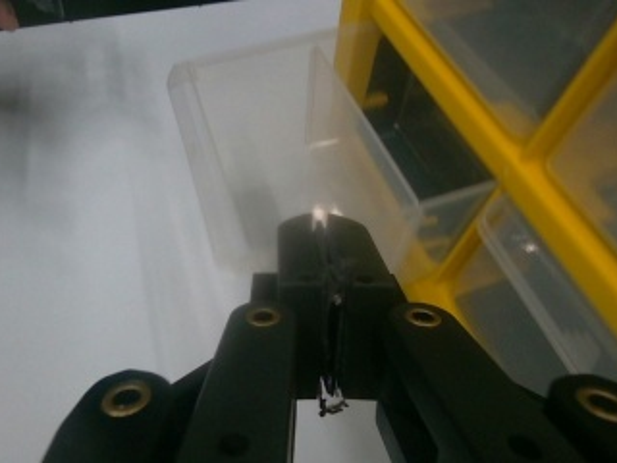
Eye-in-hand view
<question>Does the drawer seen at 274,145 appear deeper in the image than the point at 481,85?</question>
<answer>Yes.</answer>
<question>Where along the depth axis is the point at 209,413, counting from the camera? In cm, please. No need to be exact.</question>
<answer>5 cm.</answer>
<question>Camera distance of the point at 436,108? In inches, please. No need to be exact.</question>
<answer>10 in.</answer>
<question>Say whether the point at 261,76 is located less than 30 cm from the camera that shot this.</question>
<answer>Yes.</answer>
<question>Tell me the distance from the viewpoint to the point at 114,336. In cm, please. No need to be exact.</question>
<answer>23 cm.</answer>
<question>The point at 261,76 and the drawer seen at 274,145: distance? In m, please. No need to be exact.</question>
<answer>0.05 m.</answer>
